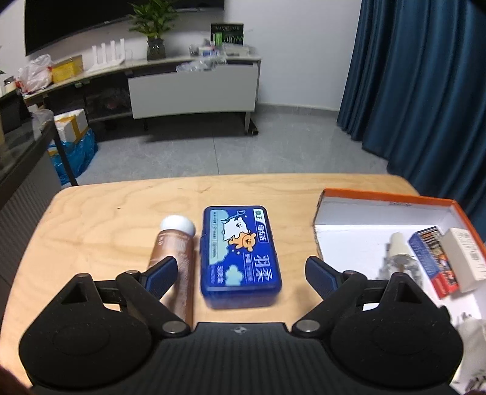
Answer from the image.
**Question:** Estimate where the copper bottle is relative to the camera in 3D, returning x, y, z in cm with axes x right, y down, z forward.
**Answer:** (-4.3, 3.3, 16.2)

